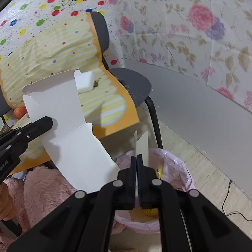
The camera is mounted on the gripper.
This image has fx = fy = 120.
Question: Depth of the pink bag @ 175,168 from the viewer?
(A) 10 centimetres (B) 35 centimetres (C) 19 centimetres (D) 5 centimetres
Answer: B

Question: Which is the far one, the grey wall panel @ 212,108 or pixel 153,100?
(A) the grey wall panel @ 212,108 (B) pixel 153,100
Answer: B

Question: How much distance separates the camera from the chair @ 133,83?
(A) 21 centimetres (B) 14 centimetres (C) 9 centimetres (D) 33 centimetres
Answer: D

